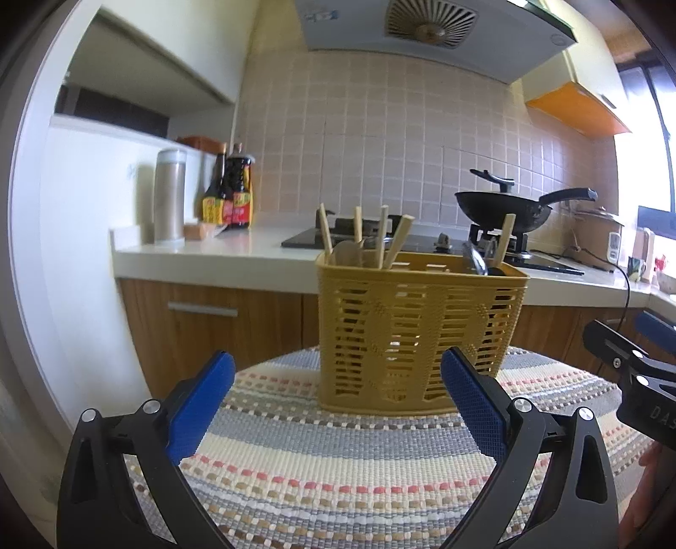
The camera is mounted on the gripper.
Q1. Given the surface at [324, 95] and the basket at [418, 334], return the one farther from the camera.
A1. The surface at [324, 95]

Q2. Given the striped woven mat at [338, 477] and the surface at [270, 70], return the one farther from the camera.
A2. The surface at [270, 70]

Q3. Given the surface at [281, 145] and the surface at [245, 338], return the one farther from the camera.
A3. The surface at [281, 145]

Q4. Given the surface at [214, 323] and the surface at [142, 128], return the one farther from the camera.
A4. The surface at [142, 128]

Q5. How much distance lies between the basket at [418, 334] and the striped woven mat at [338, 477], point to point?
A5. Around 0.132 meters

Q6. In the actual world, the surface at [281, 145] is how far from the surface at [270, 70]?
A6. Around 0.358 meters

